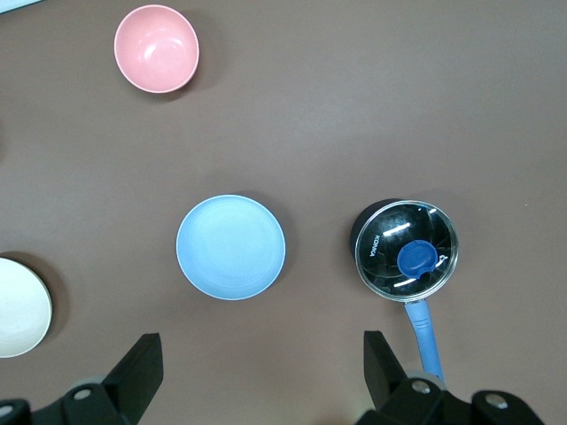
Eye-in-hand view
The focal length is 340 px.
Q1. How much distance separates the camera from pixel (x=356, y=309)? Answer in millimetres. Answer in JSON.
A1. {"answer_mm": 668}

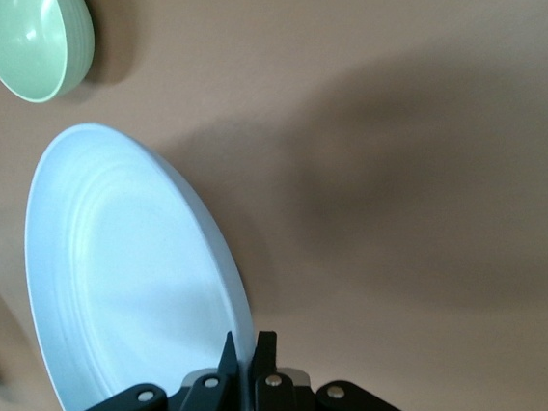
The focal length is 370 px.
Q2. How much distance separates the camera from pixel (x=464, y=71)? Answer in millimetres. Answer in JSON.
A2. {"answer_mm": 246}

